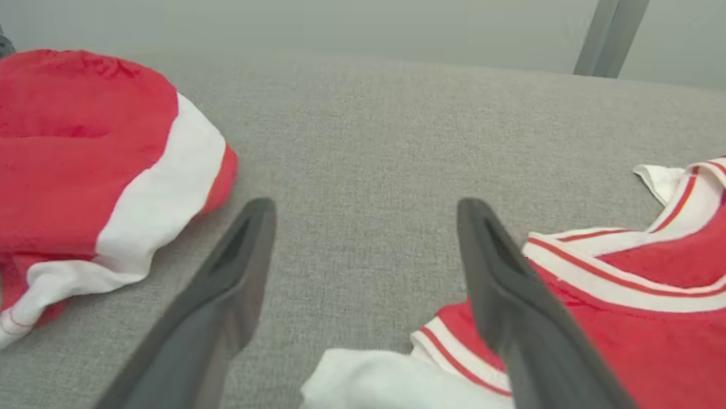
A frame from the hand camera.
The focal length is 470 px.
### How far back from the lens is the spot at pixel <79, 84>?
About 29.4 cm

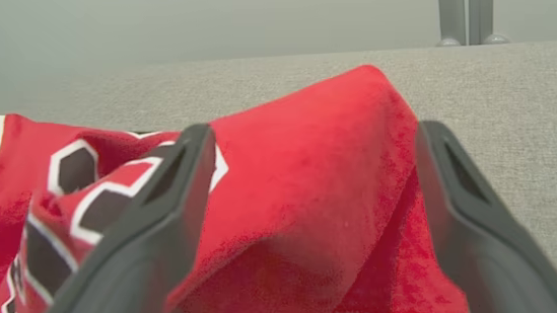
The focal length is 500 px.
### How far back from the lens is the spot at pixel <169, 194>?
About 9.1 cm

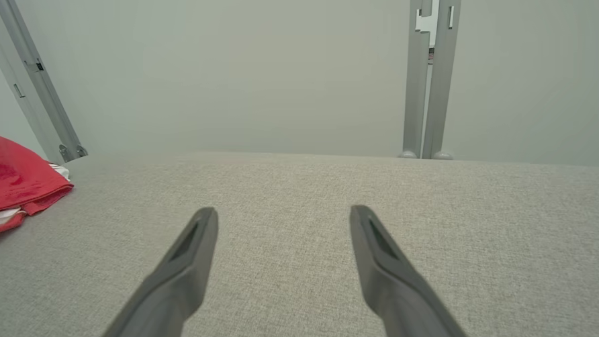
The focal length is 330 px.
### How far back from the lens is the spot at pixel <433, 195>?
About 32.5 cm

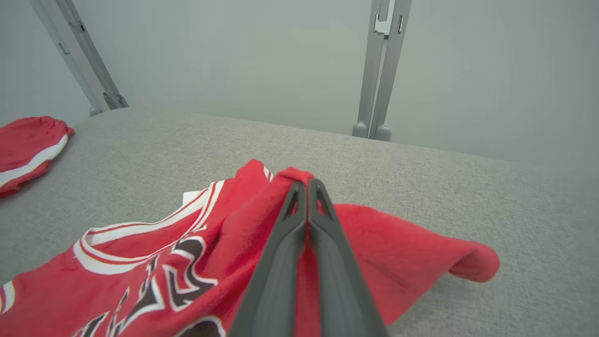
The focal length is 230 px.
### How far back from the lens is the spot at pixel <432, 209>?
About 25.3 cm

